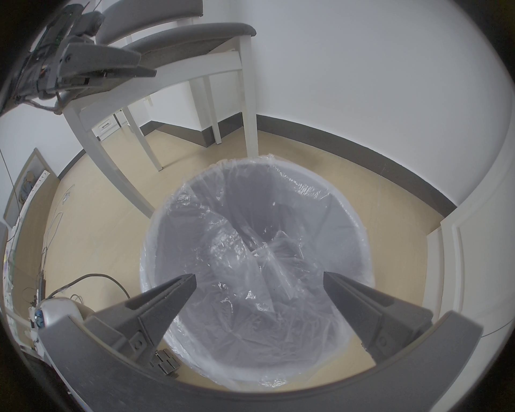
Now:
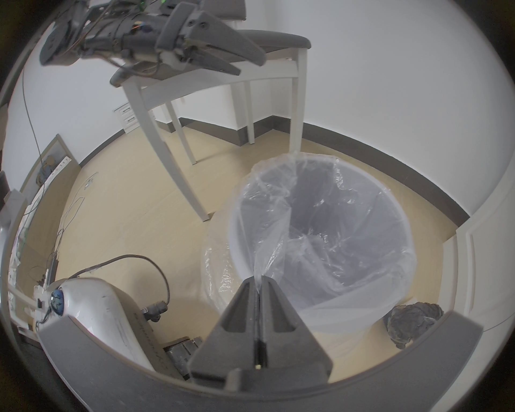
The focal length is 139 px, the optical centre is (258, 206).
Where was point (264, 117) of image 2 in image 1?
[230, 114]
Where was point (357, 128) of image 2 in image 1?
[328, 119]
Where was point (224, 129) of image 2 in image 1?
[190, 131]
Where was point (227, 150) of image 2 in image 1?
[194, 152]
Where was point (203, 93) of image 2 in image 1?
[167, 95]
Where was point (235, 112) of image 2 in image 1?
[197, 112]
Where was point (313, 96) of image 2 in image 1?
[279, 89]
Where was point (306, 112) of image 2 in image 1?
[272, 106]
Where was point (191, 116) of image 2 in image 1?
[159, 119]
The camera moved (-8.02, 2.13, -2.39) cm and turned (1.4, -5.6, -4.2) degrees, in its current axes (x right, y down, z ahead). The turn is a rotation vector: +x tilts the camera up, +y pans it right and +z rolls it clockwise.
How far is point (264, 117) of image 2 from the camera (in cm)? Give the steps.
Match in image 1: (230, 114)
Lens distortion: too large to triangulate
Depth by eye ≈ 72.6 cm
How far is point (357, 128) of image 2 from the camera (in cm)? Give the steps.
Match in image 1: (328, 119)
Lens distortion: too large to triangulate
Depth by eye ≈ 49.2 cm
